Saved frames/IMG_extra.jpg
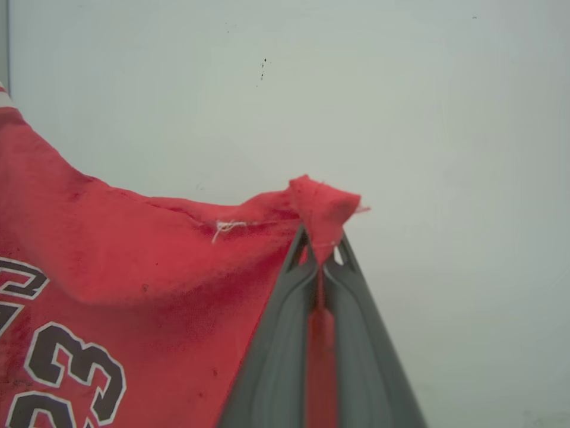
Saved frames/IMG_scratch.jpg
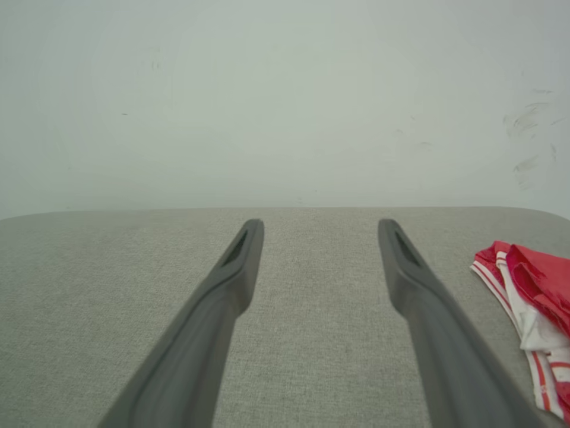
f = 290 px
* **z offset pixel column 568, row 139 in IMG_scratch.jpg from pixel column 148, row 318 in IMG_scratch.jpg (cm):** 20.3
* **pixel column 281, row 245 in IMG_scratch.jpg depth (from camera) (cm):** 38.5
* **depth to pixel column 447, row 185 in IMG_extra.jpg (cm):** 42.4
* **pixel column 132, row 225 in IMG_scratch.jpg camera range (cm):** 51.0
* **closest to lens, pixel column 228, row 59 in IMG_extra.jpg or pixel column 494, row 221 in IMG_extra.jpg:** pixel column 494, row 221 in IMG_extra.jpg
